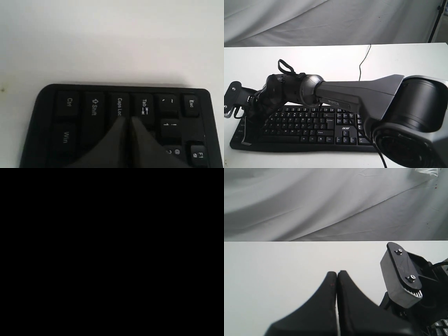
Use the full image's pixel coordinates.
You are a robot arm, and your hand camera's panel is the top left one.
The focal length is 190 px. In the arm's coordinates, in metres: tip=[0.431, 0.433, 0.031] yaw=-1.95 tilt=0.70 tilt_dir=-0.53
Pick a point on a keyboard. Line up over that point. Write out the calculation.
Keyboard: at (75, 104)
Spot straight below the gripper: (120, 142)
Gap right in the image ≈ -0.037 m
Gap up in the image ≈ 0.027 m
Image right, in the arm's axes = (cos(yaw), sin(yaw)) = (cos(-1.95), sin(-1.95)) = (-0.370, -0.929)
Image up, in the arm's axes = (-sin(yaw), cos(yaw)) = (0.929, -0.370)
Move = gap right · image right + gap up · image up = -0.037 · (-0.370, -0.929) + 0.027 · (0.929, -0.370) = (0.039, 0.024) m
Goal = tip + move = (0.431, 0.433) + (0.039, 0.024) = (0.470, 0.457) m
Distance to move = √(0.039² + 0.024²) = 0.046 m
Lined up before moving (within 0.02 m)? 0.046 ≥ 0.02, so no
